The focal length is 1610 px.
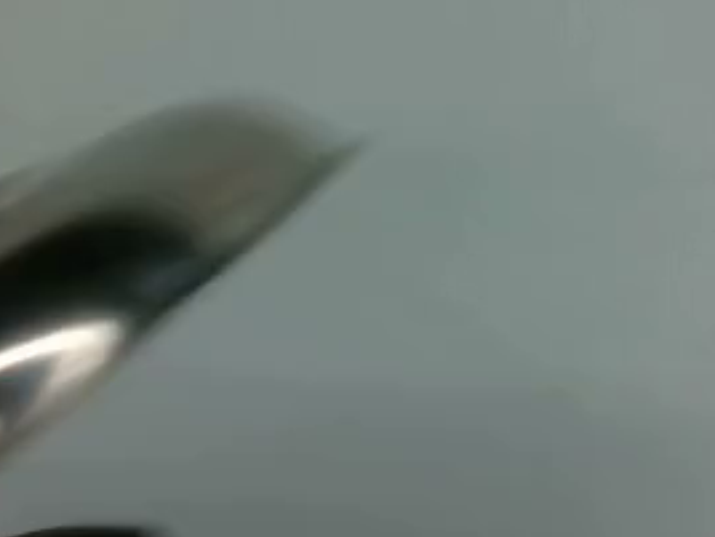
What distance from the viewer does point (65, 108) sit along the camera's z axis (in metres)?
0.627

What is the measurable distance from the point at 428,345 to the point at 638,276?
0.283 ft

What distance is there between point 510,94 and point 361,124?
5.7 centimetres

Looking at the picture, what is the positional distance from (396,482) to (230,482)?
7.0 cm

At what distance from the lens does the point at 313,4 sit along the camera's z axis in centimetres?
58.3

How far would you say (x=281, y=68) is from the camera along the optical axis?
0.597 meters

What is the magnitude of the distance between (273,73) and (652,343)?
0.571 ft

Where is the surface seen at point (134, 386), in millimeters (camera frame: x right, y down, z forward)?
(-91, 48, 663)

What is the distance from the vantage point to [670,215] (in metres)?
0.583

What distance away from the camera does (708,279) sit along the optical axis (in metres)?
0.590

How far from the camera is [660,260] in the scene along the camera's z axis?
1.941ft

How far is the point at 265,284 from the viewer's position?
630mm

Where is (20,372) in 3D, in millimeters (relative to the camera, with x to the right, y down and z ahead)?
(-62, 19, 300)

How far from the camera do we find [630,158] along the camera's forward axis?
578mm

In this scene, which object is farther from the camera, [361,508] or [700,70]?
[361,508]
